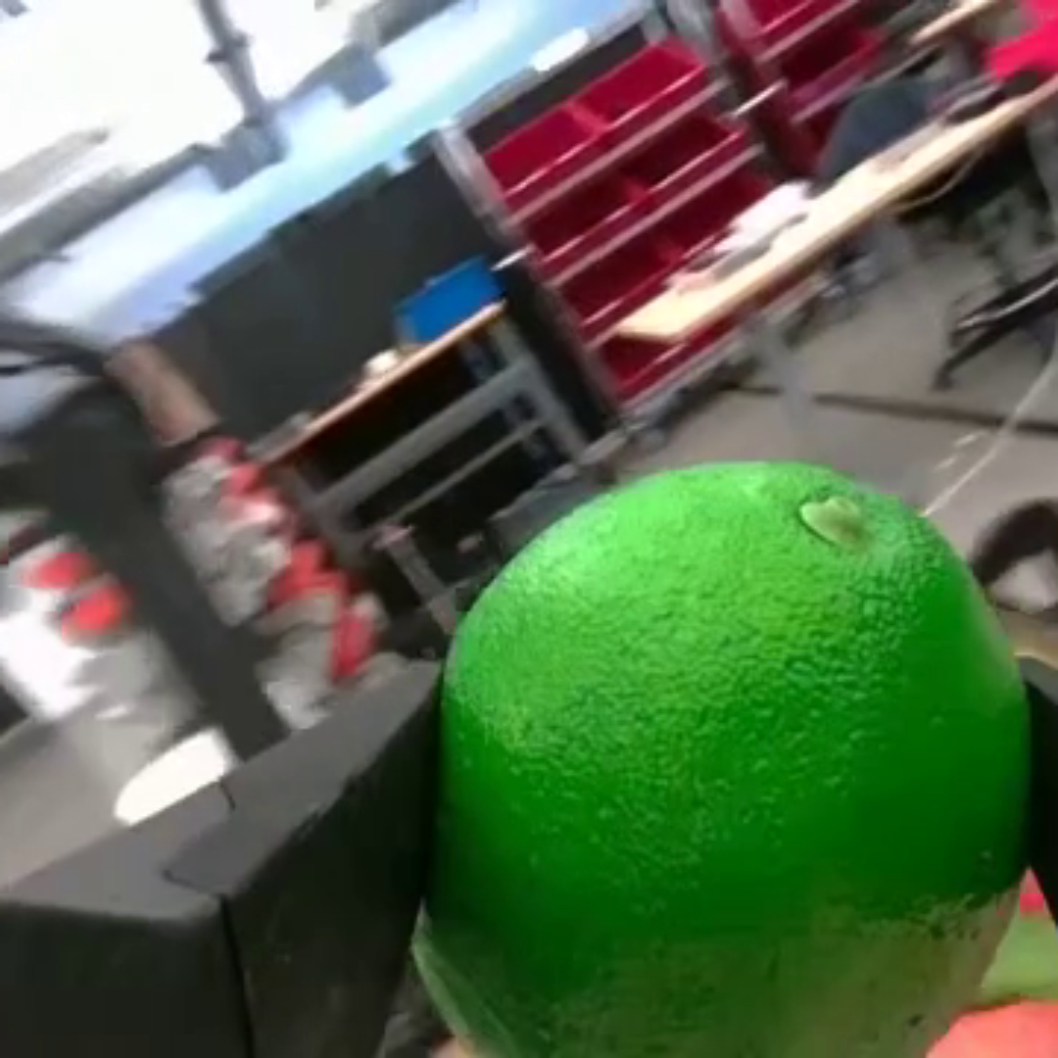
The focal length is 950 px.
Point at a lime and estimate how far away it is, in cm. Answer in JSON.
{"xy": [727, 733], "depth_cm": 7.9}
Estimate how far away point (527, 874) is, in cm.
8.2
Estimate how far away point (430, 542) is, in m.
4.013
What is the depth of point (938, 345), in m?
3.492
